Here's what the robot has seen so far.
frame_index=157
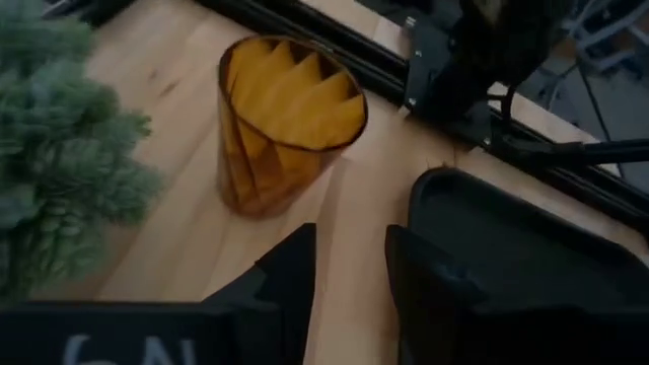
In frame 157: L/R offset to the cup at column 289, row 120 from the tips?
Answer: Left by 0.037 m.
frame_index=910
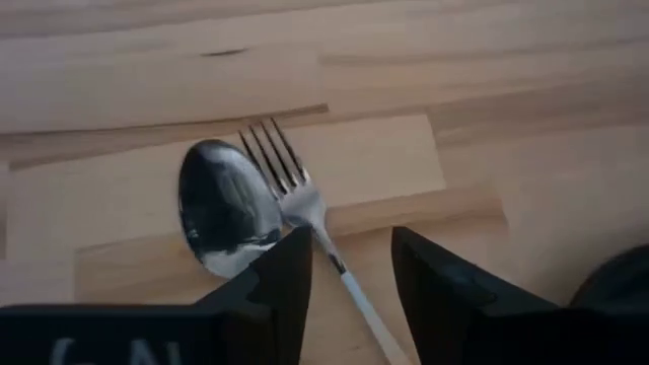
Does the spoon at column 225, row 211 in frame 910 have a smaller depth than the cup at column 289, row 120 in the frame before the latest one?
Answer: Yes.
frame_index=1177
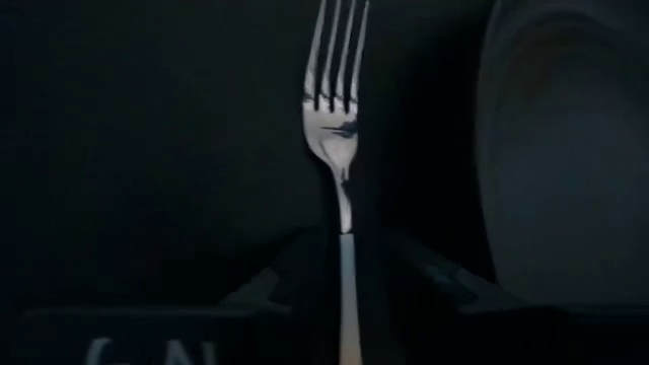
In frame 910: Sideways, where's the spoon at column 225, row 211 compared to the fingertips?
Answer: Left by 0.051 m.
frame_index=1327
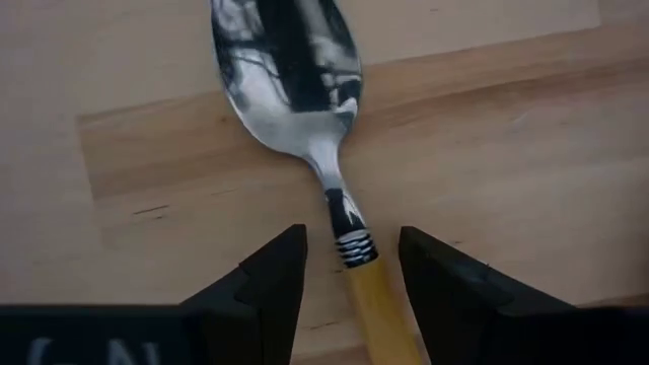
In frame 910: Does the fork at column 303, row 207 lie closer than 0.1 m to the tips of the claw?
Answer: Yes.
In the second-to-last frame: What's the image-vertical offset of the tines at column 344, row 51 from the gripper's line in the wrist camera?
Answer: Up by 0.061 m.
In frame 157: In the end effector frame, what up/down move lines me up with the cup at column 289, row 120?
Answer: Up by 0.019 m.
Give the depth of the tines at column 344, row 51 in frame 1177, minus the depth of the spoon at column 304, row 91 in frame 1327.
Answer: 0.031 m.
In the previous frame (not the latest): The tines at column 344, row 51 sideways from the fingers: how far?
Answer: Left by 0.004 m.
